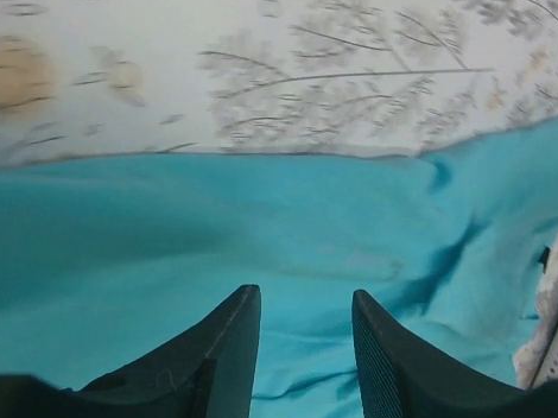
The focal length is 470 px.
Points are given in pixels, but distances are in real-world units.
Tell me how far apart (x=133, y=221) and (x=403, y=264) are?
0.142 metres

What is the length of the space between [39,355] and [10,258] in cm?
4.0

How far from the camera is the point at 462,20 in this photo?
220mm

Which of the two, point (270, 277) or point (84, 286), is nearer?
point (84, 286)

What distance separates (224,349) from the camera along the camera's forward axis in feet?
0.301

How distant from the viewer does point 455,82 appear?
0.234 metres

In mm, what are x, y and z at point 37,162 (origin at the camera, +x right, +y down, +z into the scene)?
(-70, -13, 139)

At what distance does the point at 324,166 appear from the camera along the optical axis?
19.4cm

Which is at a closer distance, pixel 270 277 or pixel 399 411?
pixel 399 411

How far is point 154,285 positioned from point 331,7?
0.122 metres

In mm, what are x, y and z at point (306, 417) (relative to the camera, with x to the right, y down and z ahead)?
(16, 121, 263)

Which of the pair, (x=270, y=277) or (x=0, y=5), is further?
(x=270, y=277)

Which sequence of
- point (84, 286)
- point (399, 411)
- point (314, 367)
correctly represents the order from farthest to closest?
1. point (314, 367)
2. point (84, 286)
3. point (399, 411)

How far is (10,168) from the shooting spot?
0.136 meters

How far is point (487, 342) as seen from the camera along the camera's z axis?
1.143 ft

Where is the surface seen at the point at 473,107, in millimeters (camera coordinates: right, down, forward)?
(106, -55, 251)

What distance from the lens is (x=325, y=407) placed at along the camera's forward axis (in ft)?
0.886

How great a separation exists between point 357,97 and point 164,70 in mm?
86

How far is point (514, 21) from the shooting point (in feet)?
0.797

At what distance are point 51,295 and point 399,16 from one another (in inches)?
6.70

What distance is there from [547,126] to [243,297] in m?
0.262

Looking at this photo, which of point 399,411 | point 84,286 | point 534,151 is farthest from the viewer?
point 534,151

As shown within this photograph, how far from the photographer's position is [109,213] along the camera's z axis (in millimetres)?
151
